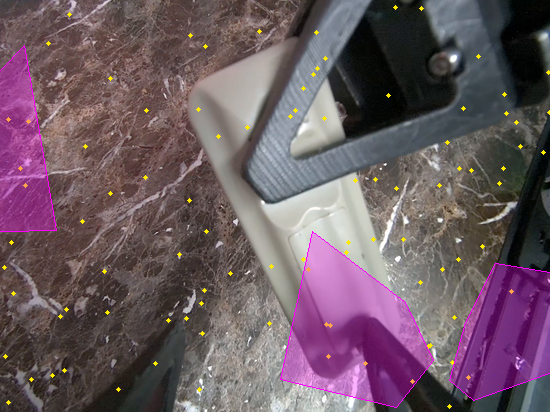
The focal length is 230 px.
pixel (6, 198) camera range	23.8 cm
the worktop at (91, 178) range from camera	24.9 cm
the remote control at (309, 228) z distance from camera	8.4 cm
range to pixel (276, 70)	7.1 cm
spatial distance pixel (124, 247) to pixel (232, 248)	10.9 cm
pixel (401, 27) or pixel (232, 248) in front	Pixel (401, 27)
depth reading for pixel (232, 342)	22.1 cm
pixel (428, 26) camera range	6.0 cm
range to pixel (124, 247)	23.5 cm
